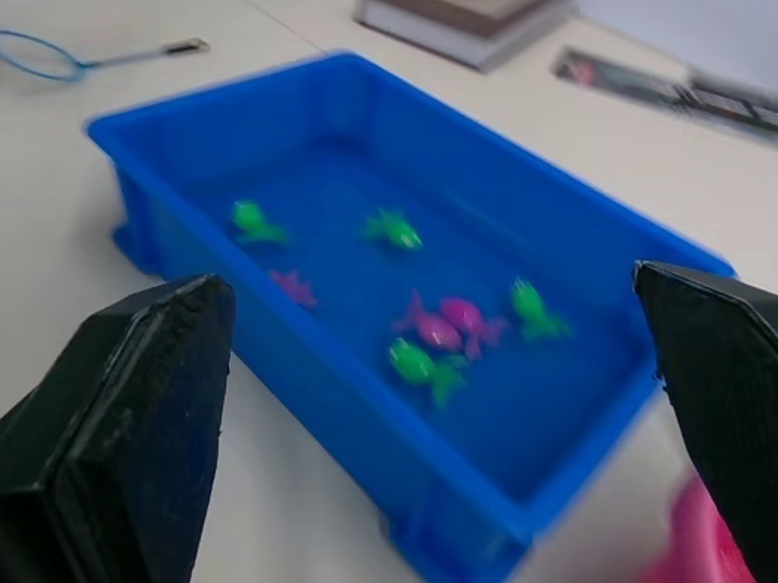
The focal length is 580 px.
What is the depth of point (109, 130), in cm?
28.7
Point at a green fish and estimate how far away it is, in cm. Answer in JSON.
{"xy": [414, 365], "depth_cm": 27.3}
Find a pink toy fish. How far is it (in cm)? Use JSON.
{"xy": [464, 316], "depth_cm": 30.0}
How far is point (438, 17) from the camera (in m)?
0.615
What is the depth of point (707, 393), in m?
0.078
